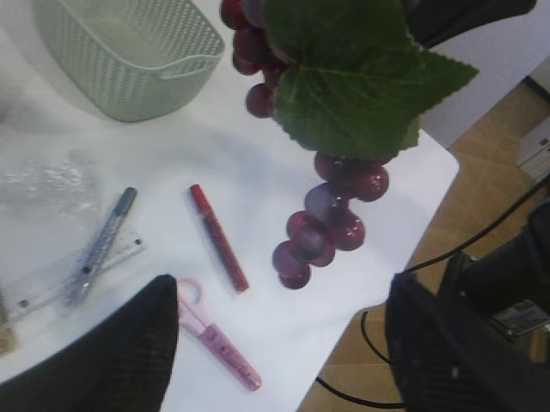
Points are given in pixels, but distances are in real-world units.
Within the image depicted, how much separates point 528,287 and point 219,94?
1.433 feet

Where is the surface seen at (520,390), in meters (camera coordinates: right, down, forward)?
(0.038, 0.031, 0.066)

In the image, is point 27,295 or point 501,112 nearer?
point 27,295

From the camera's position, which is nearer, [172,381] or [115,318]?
[115,318]

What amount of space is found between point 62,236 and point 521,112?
3261 millimetres

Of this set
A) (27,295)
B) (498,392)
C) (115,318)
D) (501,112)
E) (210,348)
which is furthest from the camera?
(501,112)

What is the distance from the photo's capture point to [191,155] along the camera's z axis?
0.497 metres

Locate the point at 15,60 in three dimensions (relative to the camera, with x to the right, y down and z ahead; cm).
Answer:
(-28.7, -14.5, 46.9)

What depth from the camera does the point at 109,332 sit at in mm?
87

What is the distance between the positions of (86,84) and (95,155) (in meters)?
0.084

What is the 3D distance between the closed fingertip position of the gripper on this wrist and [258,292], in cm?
31.5

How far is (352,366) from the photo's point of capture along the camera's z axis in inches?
47.50

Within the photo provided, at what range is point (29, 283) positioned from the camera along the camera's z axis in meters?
0.337

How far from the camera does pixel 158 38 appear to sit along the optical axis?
1.867 feet

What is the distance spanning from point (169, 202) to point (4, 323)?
181mm

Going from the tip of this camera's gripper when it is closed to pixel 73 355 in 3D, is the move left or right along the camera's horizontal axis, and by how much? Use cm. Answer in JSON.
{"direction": "left", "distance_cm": 3.9}

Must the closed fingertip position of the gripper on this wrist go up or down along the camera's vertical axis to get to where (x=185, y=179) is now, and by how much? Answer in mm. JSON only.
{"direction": "up", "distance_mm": 45}

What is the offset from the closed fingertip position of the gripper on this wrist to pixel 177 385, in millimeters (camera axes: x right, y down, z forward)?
(-81, 125, 223)

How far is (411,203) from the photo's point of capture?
0.631m

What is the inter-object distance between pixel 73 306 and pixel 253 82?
411mm

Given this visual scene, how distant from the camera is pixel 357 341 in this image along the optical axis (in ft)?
4.128

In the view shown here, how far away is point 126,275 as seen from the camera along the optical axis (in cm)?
37.8

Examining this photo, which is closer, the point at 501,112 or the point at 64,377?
the point at 64,377

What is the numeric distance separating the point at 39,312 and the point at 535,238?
1.537ft

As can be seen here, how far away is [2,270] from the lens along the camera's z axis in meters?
0.337

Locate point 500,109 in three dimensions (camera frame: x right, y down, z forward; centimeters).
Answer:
(149.3, -54.7, 283.1)

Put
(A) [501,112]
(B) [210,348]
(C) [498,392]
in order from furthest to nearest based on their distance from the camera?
(A) [501,112] → (B) [210,348] → (C) [498,392]
